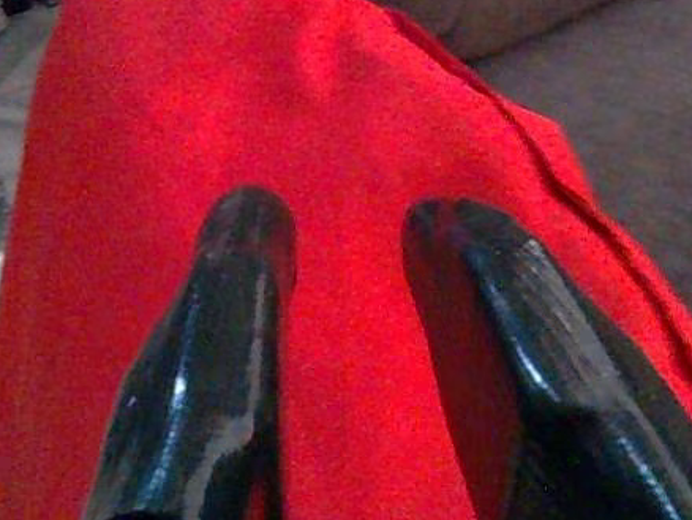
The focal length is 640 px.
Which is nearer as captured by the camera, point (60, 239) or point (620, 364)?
point (620, 364)

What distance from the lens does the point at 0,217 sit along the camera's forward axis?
2.522 ft

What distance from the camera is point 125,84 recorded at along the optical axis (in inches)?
9.95

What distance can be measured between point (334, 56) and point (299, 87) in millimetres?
16

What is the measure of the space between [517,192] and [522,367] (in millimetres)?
119

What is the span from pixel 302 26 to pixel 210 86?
0.133 feet

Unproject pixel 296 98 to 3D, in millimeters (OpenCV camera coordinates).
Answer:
(-17, -55, 215)

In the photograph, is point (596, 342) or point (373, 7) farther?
point (373, 7)

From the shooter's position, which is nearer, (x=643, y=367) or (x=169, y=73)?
(x=643, y=367)

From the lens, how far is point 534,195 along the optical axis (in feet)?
0.578

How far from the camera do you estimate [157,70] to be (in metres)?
0.246

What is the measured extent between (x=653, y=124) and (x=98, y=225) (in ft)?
0.739

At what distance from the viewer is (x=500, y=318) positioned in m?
0.068

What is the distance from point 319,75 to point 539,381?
0.560 ft

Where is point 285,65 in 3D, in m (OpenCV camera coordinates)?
(-0.022, -0.069, 0.222)

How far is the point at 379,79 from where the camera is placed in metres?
0.205

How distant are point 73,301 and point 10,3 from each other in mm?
876

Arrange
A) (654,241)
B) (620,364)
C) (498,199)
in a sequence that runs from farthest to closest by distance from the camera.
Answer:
(654,241) → (498,199) → (620,364)

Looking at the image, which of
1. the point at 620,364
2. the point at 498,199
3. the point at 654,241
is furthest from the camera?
the point at 654,241

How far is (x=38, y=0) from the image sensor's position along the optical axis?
0.948 metres

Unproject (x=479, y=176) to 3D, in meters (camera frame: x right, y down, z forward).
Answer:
(0.037, -0.024, 0.181)

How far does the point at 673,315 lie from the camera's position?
16.3 cm

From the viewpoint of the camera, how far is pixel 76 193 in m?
0.276
